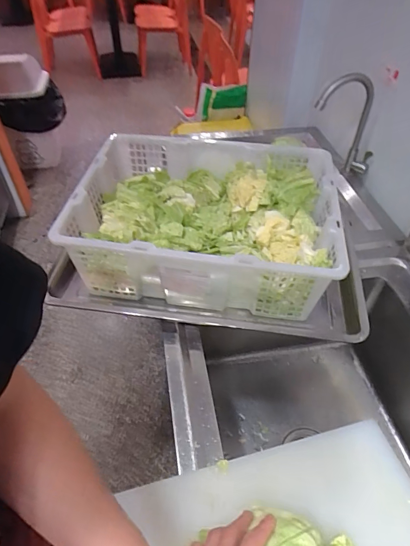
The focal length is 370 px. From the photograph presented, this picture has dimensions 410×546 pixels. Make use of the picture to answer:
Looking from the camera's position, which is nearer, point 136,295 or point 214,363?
point 136,295

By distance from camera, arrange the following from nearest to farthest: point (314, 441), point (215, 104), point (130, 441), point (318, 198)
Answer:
point (314, 441) < point (318, 198) < point (130, 441) < point (215, 104)

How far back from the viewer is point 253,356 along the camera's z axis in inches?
35.68

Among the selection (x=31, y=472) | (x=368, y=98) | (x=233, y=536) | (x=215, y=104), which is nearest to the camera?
(x=31, y=472)

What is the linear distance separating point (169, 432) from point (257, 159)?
0.98 metres

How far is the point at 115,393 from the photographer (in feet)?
4.65

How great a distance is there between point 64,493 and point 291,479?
0.31 m

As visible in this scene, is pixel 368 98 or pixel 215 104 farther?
pixel 215 104

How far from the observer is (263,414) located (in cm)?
82.1

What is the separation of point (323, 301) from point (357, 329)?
0.11 m

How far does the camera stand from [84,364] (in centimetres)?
148.7

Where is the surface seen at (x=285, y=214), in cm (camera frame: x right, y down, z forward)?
(15.2, -11.0, 69.6)

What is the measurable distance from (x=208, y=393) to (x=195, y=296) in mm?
169

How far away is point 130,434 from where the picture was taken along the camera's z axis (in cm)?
131.1

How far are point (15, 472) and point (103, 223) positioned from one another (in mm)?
493

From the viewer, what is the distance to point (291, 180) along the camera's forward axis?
72.5cm

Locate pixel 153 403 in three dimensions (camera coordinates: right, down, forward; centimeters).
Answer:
(-19.4, 48.9, 138.7)

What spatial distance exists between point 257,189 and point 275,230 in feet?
0.33

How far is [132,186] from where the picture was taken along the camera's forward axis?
834 millimetres

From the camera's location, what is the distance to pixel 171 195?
80.1 centimetres

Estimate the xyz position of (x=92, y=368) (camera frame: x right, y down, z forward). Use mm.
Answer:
(-451, 382, 1483)

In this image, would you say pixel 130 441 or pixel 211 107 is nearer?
pixel 130 441

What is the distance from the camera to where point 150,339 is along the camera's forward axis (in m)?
1.57
